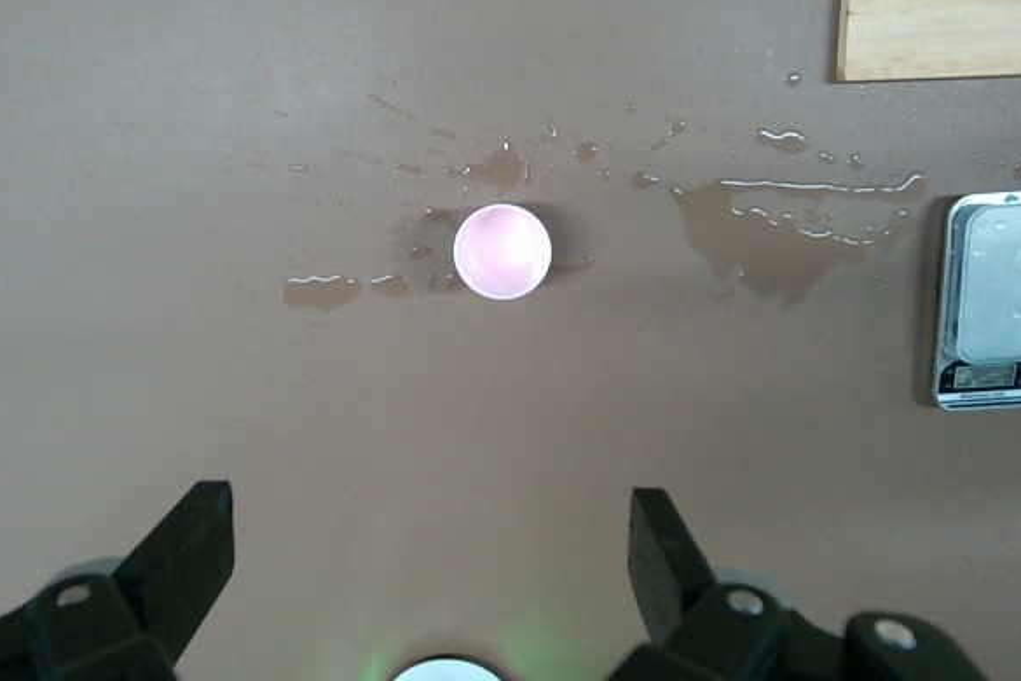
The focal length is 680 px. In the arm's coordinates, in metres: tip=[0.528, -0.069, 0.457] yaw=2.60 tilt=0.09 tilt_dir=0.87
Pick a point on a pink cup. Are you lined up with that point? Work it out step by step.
Pink cup: pixel (501, 245)
Spot straight below the gripper: (469, 259)
Offset right in the picture ≈ 0.028 m
Offset up in the picture ≈ 0.008 m
Picture right, in the arm's axes = (cos(yaw), sin(yaw)) = (cos(2.60), sin(2.60)) = (-0.857, 0.516)
Picture up, in the arm's axes = (-sin(yaw), cos(yaw)) = (-0.516, -0.857)
Move = offset right × picture right + offset up × picture up = 0.028 × (-0.857, 0.516) + 0.008 × (-0.516, -0.857) = (-0.028, 0.008) m
Goal = tip + move = (0.528, -0.069) + (-0.028, 0.008) = (0.500, -0.061) m
Length of the move = √((-0.028)² + 0.008²) = 0.029 m
Lined up (within 0.02 m)? 0.029 ≥ 0.02, so no
